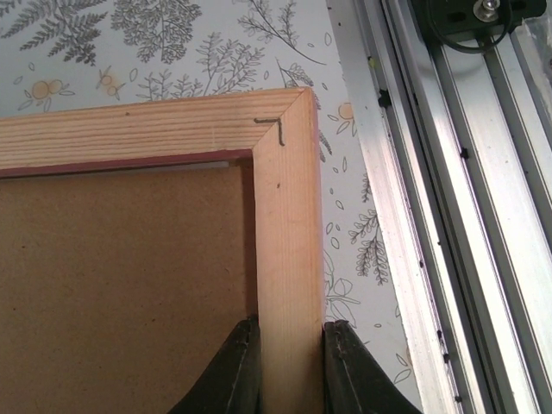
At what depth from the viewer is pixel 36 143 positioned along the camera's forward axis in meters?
0.100

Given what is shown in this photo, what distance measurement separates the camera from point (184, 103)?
0.095 meters

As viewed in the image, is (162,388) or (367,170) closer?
(162,388)

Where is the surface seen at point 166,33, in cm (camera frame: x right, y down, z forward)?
(-7.2, -11.3, 24.3)

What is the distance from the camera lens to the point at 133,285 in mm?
104

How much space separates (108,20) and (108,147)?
199 millimetres

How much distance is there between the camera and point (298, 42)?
23.3 centimetres

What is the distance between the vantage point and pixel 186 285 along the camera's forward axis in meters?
0.102

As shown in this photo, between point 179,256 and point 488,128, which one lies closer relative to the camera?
point 179,256

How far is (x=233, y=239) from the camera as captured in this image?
10.1 centimetres

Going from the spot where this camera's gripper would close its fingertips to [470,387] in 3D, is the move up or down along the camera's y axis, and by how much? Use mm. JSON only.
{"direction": "down", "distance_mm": 60}

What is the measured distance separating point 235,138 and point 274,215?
0.071ft

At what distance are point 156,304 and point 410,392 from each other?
0.469 feet

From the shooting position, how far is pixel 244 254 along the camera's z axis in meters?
0.100

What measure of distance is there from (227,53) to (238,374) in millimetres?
214

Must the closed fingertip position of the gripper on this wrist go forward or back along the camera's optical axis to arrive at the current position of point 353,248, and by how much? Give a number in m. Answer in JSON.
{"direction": "forward", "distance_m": 0.106}

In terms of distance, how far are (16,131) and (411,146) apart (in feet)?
0.642

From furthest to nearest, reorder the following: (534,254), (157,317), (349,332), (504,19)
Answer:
1. (504,19)
2. (534,254)
3. (157,317)
4. (349,332)

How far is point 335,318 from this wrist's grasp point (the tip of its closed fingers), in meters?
0.106

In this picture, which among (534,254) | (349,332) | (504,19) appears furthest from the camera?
(504,19)

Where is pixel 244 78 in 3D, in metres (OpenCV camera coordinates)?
(-0.019, -0.079, 0.231)

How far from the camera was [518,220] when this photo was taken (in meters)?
0.194

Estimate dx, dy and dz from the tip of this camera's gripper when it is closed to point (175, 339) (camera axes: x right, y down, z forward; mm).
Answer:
(-31, 2, 7)

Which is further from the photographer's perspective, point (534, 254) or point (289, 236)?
point (534, 254)

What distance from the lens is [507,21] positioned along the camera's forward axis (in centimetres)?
20.9

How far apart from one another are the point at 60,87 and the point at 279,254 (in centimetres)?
22.3

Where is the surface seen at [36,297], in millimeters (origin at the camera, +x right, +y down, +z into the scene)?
(-69, 26, 108)
